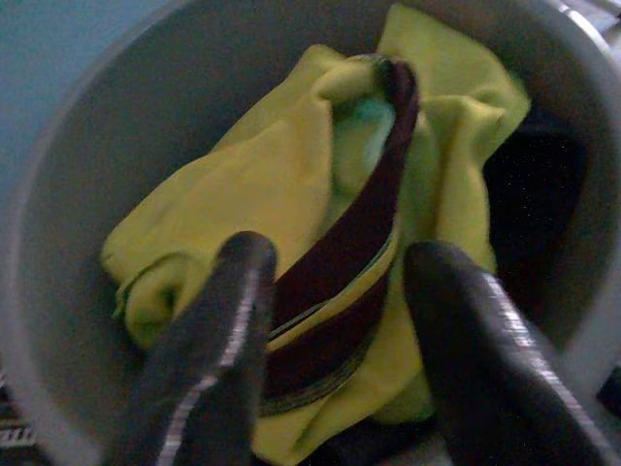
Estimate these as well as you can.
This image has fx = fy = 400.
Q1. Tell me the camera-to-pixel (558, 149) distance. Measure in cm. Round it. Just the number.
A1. 17

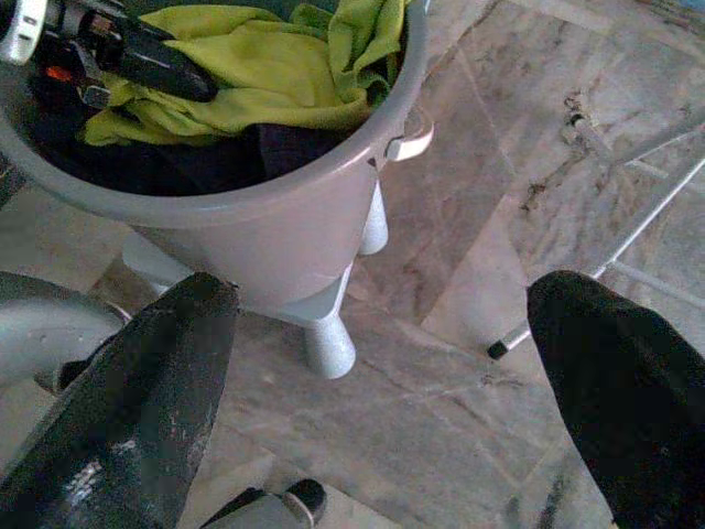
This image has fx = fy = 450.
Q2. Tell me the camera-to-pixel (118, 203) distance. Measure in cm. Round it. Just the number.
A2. 26

